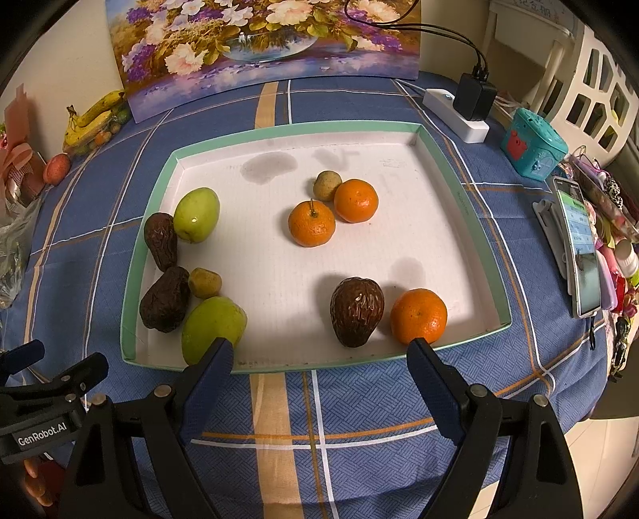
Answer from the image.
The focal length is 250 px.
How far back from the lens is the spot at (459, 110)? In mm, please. 241
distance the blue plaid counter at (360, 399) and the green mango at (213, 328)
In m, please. 0.104
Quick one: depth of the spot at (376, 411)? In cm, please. 14.0
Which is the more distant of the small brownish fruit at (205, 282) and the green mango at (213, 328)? small brownish fruit
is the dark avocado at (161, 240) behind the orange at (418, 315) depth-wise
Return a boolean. true
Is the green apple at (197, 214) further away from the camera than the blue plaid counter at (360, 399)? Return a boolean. true
